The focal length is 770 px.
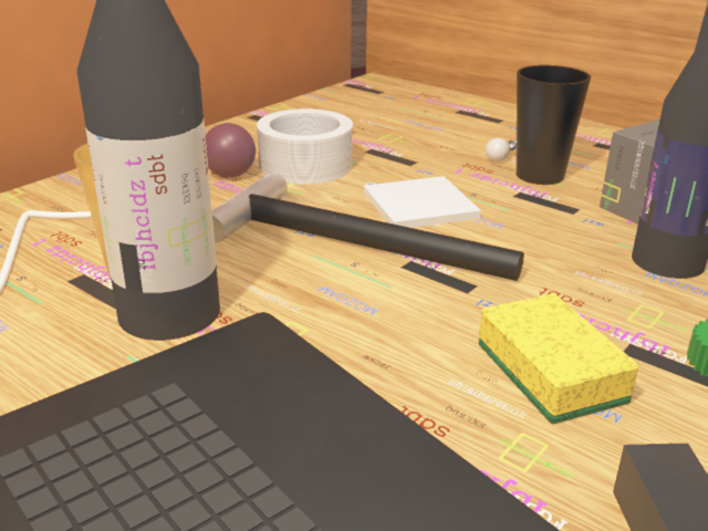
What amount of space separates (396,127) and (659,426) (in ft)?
1.88

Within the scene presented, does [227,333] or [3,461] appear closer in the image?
[3,461]

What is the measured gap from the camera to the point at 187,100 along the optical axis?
48.7cm

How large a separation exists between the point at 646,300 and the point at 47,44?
655 mm

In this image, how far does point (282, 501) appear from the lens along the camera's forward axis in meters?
0.40

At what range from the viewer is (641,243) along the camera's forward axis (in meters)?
0.65

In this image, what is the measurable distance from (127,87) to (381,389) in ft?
0.81

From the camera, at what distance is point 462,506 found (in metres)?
0.40

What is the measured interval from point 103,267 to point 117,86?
222 mm

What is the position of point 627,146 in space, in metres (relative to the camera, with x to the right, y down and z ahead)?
(0.253, -0.110, 0.712)

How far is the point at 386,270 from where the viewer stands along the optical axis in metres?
0.65

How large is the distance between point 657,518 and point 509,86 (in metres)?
0.77

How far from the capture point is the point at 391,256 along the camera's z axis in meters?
0.67

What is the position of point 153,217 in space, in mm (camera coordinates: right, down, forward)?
(-131, -32, 505)

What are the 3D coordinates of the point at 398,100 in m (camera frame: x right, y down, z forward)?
(0.062, -0.228, 1.064)

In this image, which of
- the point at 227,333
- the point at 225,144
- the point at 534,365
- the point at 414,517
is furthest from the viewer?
the point at 225,144

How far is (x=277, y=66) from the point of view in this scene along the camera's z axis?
43.60 inches

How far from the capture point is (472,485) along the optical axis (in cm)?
41.5

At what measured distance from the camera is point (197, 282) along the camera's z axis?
544 mm

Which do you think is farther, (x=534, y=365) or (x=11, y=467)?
(x=534, y=365)

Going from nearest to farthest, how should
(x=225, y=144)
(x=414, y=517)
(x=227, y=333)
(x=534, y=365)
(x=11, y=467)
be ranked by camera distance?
(x=414, y=517) → (x=11, y=467) → (x=534, y=365) → (x=227, y=333) → (x=225, y=144)

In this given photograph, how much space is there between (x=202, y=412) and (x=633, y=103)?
2.335ft
